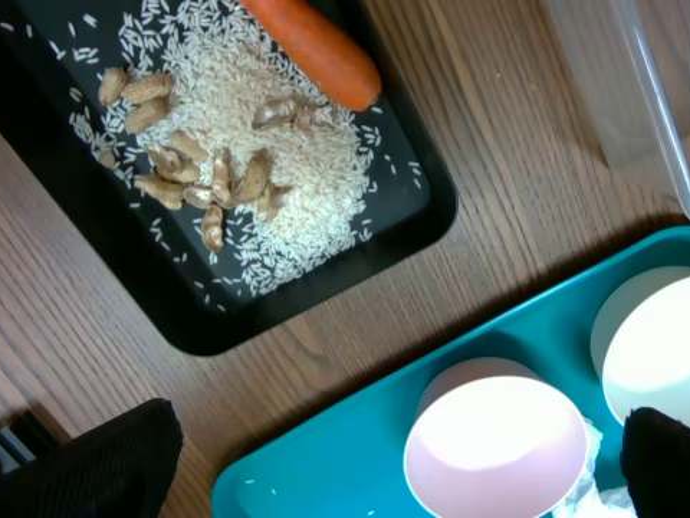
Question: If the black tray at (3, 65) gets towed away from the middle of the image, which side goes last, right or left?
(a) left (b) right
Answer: (b)

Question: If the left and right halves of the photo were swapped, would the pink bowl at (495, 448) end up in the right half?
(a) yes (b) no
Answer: (b)

